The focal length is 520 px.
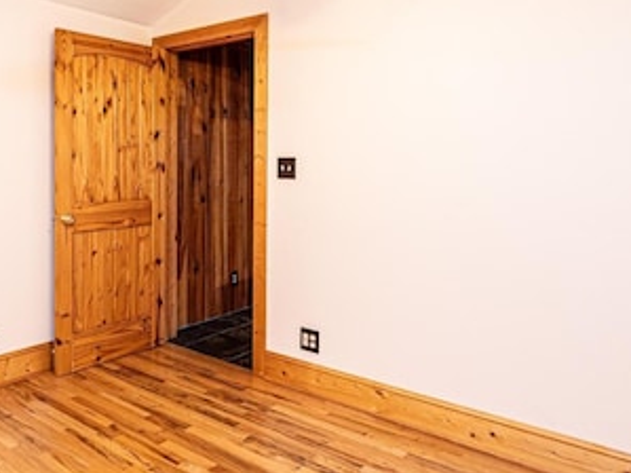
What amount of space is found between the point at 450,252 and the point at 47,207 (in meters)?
2.27

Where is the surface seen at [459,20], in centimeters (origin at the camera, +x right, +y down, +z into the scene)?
(64, -102, 245)

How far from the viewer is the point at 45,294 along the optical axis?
3.00 m

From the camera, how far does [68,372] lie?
303cm

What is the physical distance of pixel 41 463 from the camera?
7.10ft

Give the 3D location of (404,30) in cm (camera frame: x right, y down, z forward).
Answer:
(42, -103, 257)

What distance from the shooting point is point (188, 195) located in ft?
12.7

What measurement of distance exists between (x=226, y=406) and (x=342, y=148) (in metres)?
1.49

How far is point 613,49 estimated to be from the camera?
2.20m

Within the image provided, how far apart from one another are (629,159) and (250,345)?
8.17 ft

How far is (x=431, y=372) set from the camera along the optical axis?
8.99ft

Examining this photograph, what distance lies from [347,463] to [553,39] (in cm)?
199

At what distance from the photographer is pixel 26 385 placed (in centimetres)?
283

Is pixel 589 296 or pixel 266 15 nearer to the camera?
pixel 589 296

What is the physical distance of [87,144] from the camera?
296cm

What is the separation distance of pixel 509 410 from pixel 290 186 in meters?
1.47

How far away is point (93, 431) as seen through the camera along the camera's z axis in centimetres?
244

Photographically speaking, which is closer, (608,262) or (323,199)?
(608,262)

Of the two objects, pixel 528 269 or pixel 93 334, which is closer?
pixel 528 269

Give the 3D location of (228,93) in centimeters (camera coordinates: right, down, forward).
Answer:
(-73, -119, 411)

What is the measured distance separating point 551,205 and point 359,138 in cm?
91
